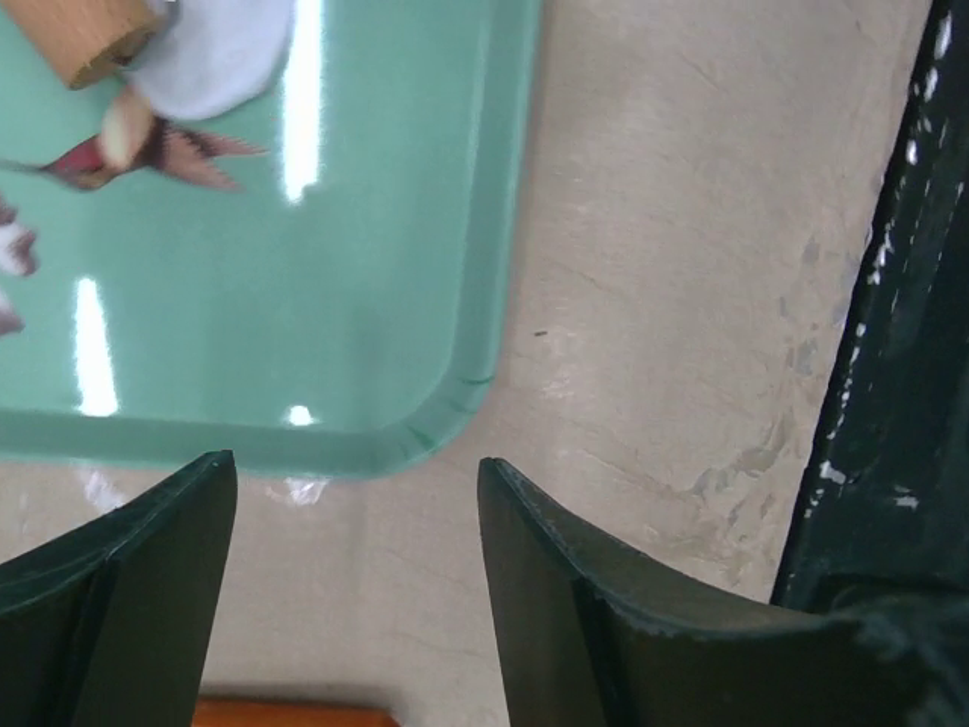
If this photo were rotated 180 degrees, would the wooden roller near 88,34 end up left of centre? no
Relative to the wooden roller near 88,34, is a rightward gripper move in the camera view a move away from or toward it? away from
